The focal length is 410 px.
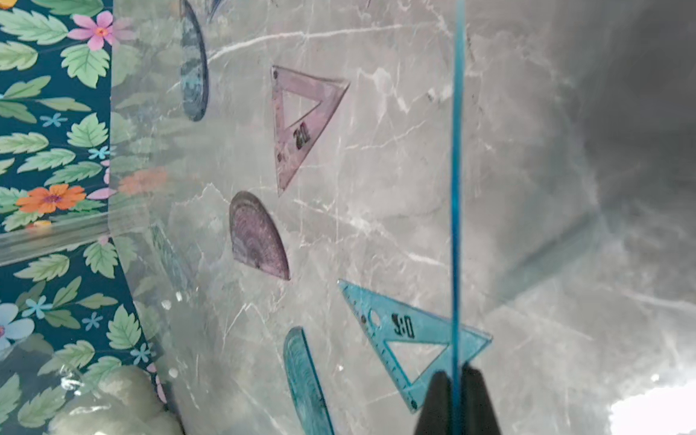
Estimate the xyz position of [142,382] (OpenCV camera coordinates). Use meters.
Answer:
(-0.310, 0.236, 0.779)

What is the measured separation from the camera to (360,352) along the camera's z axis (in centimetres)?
25.5

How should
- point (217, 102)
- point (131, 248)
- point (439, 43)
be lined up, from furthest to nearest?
1. point (131, 248)
2. point (217, 102)
3. point (439, 43)

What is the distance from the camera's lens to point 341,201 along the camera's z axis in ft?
0.761

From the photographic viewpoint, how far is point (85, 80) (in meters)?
0.654

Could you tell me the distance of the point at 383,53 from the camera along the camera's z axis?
174 millimetres

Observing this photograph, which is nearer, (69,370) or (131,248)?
(131,248)

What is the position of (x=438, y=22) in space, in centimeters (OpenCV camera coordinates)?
(3.4, -6.9, 14.4)

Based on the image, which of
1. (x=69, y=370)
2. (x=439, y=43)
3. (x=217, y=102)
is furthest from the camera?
(x=69, y=370)

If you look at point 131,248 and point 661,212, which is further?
point 131,248

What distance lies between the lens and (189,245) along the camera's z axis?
1.672 feet

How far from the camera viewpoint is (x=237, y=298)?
0.419 metres

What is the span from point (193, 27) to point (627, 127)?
0.343 metres

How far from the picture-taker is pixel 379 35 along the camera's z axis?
0.173m

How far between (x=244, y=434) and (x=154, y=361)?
1.434 ft

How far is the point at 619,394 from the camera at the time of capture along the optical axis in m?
0.123

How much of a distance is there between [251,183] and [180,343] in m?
0.408

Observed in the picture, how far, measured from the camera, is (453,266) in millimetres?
171

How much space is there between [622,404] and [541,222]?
2.36 inches

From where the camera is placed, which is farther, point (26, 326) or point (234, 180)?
point (26, 326)

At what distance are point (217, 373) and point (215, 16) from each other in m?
0.380

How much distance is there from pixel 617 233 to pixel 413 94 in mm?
94

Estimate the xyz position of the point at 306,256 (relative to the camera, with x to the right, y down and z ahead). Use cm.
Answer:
(-2.3, 2.2, 28.3)
